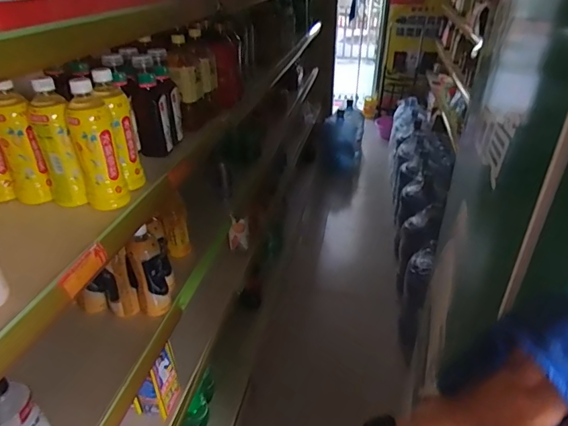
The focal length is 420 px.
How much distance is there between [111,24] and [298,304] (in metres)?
2.123

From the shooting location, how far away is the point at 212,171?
4.284ft

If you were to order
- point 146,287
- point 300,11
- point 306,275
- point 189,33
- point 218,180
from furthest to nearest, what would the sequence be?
point 306,275 > point 300,11 > point 218,180 > point 189,33 > point 146,287

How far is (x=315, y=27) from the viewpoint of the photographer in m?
2.688

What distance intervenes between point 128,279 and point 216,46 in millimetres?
625

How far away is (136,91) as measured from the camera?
89.2 cm

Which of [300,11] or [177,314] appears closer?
[177,314]

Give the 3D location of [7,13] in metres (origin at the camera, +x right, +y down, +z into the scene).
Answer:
(-0.309, -0.223, 0.468)

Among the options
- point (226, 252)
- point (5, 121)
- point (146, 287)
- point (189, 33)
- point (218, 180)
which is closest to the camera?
point (5, 121)

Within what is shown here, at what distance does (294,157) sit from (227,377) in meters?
1.230

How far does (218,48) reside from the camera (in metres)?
1.088

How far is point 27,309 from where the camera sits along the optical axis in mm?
525

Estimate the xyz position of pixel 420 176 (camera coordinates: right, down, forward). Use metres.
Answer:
(0.790, -0.212, 2.430)

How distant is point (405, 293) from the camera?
1924mm

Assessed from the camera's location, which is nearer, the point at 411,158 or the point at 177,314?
the point at 177,314

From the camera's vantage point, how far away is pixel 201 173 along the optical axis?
49.92 inches

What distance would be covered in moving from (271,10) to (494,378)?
167.4 cm

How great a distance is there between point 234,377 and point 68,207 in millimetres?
1198

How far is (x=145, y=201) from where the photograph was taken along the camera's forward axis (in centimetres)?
76.2

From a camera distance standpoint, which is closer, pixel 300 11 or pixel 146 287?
pixel 146 287

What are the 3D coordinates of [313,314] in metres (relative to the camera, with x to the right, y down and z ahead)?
(0.184, 0.634, 2.610)

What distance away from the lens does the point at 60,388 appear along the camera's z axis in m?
0.654

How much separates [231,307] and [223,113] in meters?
0.646
